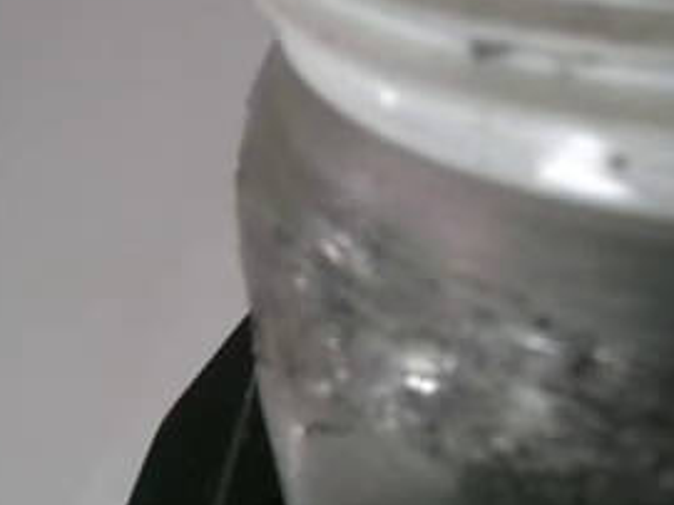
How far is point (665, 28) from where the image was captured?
0.226ft

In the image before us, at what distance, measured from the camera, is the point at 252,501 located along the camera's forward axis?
0.065 meters

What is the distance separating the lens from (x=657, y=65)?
0.068m

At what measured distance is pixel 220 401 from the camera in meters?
0.072

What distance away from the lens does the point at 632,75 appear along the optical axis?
0.223 feet
